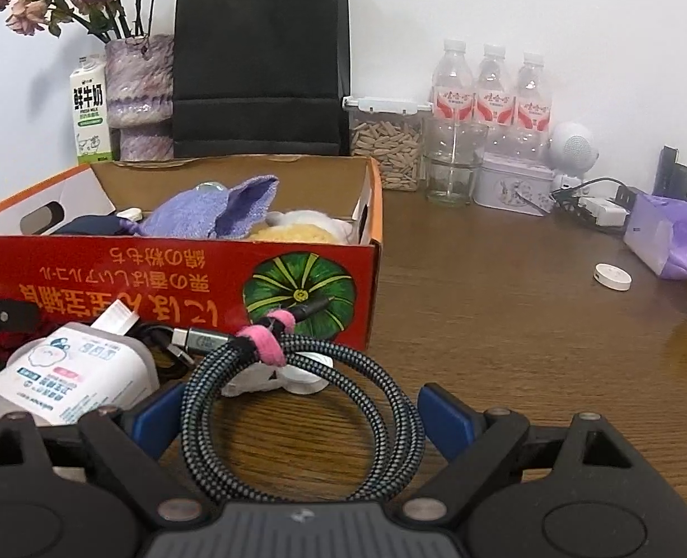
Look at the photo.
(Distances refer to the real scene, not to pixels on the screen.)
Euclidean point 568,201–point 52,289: 24.5 inches
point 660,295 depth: 13.0 inches
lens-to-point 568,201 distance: 21.3 inches
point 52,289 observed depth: 8.8 inches
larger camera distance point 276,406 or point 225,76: point 225,76
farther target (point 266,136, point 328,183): point 266,136
